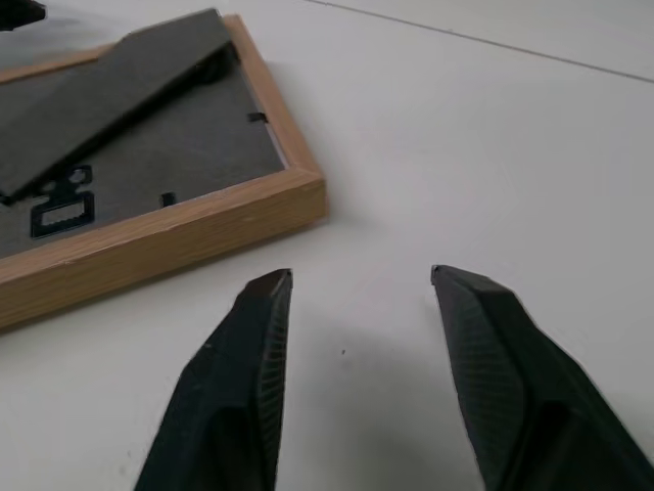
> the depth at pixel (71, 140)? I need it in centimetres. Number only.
14.6
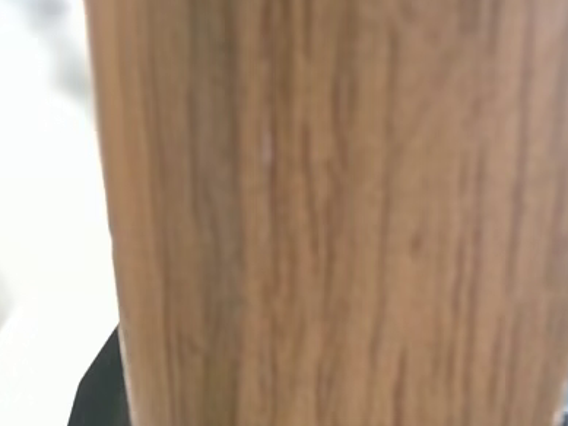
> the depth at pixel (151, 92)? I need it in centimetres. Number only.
4.4
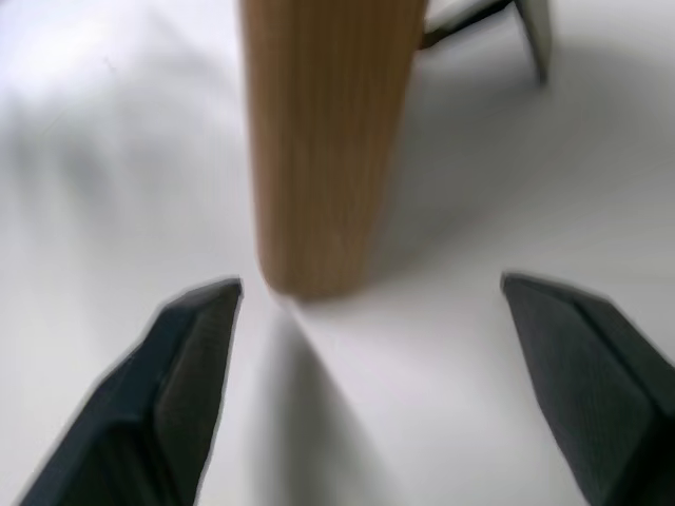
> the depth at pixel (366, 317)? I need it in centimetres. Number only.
11.0
